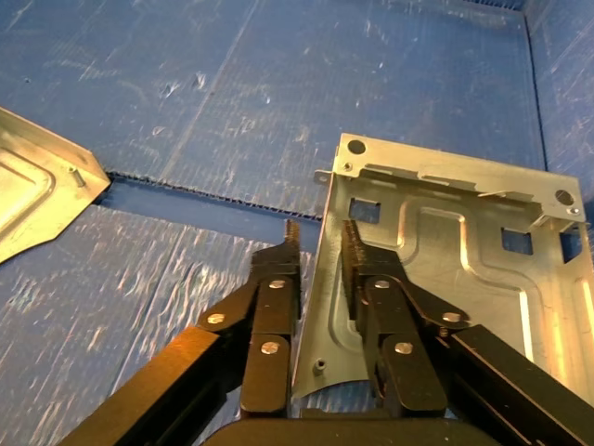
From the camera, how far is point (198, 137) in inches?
9.97

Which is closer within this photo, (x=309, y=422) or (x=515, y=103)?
(x=309, y=422)

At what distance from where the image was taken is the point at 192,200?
23.1 centimetres

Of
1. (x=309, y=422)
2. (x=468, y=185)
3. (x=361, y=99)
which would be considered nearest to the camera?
(x=309, y=422)

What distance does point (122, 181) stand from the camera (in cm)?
23.4

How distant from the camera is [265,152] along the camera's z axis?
0.251 m

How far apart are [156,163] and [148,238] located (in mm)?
50

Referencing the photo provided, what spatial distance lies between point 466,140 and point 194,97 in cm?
18.4

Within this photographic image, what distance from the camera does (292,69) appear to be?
0.969ft

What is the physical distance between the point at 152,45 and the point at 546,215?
0.920ft

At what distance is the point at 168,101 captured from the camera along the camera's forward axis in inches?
10.55

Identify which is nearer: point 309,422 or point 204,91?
point 309,422

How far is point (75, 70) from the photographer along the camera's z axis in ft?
0.909

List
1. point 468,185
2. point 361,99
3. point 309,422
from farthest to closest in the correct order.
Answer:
point 361,99 → point 468,185 → point 309,422

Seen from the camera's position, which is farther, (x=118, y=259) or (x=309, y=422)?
(x=118, y=259)

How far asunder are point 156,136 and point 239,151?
0.053 meters

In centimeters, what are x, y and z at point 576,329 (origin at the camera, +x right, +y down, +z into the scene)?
(13.0, 4.9, 18.7)

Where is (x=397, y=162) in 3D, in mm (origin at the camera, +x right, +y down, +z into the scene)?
(51, -31, 207)

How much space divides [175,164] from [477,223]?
6.73 inches

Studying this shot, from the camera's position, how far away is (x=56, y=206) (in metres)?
0.218

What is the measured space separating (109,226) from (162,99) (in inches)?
3.87

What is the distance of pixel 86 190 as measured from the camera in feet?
0.738

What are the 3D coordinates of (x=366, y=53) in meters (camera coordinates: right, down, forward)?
(0.053, -0.130, 0.312)
